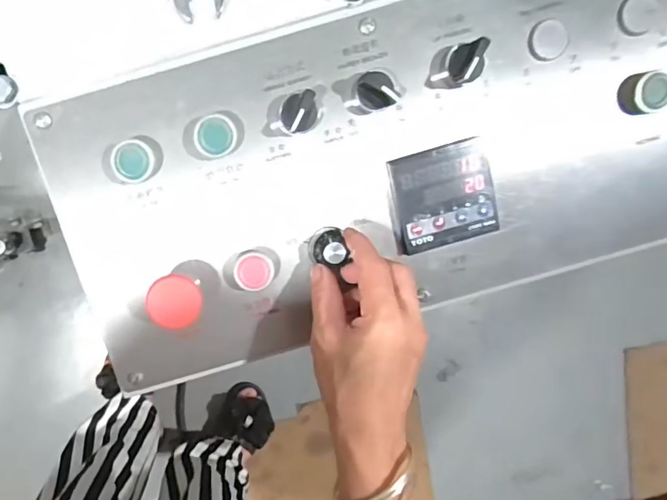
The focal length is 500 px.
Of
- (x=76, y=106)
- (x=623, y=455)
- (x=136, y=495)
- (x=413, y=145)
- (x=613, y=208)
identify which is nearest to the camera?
(x=76, y=106)

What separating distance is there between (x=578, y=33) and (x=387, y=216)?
182mm

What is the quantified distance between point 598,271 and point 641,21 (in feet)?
2.535

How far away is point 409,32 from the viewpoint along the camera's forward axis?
375 millimetres

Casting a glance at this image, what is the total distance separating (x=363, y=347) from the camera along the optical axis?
316 mm

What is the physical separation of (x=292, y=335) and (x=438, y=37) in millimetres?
238

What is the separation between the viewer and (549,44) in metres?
0.398

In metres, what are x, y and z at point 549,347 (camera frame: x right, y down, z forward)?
(0.456, 0.217, 1.179)

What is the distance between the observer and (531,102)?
40.0cm

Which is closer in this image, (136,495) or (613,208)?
(613,208)

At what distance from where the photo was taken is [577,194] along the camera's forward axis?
426 mm

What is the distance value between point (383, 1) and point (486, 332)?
0.973m

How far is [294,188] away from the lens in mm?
377

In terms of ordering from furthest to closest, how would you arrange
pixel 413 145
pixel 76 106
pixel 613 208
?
1. pixel 613 208
2. pixel 413 145
3. pixel 76 106

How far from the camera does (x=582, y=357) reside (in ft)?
3.791

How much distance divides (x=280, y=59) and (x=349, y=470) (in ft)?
0.912

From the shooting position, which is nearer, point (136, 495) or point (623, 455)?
point (136, 495)

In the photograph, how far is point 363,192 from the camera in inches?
15.16

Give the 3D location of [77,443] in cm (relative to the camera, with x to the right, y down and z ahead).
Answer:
(-45.5, 34.5, 80.3)

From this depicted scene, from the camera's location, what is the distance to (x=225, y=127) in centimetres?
34.2

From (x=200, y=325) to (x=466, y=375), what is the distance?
1.001 metres

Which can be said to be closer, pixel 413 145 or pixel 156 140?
pixel 156 140

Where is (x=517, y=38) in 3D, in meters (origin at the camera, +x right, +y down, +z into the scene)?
(0.124, -0.147, 0.392)
